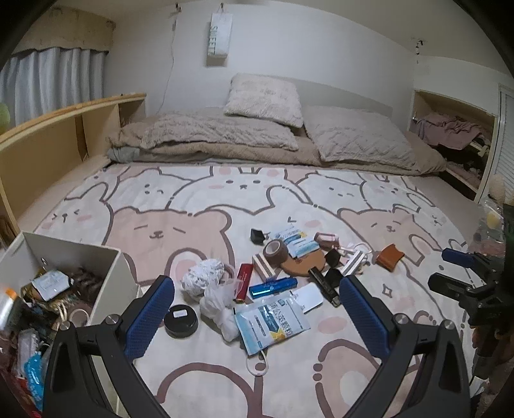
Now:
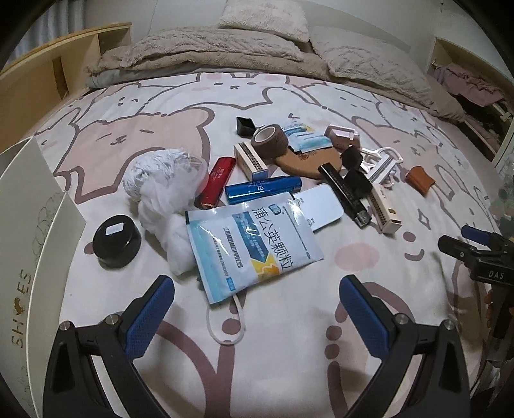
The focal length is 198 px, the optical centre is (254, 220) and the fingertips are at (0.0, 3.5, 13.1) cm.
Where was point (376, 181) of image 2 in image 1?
[348, 273]
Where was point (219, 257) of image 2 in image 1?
[253, 331]
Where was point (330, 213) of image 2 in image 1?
[314, 301]
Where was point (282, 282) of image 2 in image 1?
[287, 342]
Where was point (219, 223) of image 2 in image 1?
[251, 313]
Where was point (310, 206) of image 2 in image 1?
[302, 298]
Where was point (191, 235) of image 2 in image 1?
[237, 320]
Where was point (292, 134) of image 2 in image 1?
[291, 242]
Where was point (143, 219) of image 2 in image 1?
[205, 310]
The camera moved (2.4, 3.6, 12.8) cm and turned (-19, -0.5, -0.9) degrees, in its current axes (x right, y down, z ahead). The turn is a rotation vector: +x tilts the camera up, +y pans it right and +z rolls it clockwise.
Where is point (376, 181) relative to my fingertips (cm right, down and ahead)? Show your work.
Match in image 1: (348, 273)
Lens distortion: too large to triangulate
Depth by eye ~ 20.1 cm
Right of the camera ~ 14.6 cm
Down from the camera ~ -4.6 cm
Offset = (right, down, depth) - fingertips = (14.6, -4.6, 20.1) - (0.0, 3.5, 13.1) = (14.6, -8.1, 7.0) cm
Between the fingers? no
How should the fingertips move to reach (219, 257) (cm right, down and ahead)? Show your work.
Match in image 1: (253, 331)
Lens distortion: large, but it mostly cancels out here
Without the rotation = (253, 331) rotated by (19, 0.5, 0.9) degrees = (254, 256)
Parallax in x = 254 - 219 = 35 px
Pixels from centre = 254 - 254 = 0 px
Depth = (focal length * move right - pixels from centre * move ahead) / parallax = (198 * 2.4 - 0 * 12.8) / 35 = (475.2 - 0) / 35 = 475.2 / 35 = 13.6 cm
Right of the camera = (x - centre x) * depth / focal length = (219 - 254) * 13.6 / 198 = -2.4 cm
Down from the camera = (y - centre y) * depth / focal length = (257 - 220) * 13.6 / 198 = 2.5 cm
Offset = (right, down, depth) - fingertips = (-2.4, 2.5, 13.6) - (0.0, 3.5, 13.1) = (-2.4, -1.0, 0.5) cm
Between the fingers? maybe
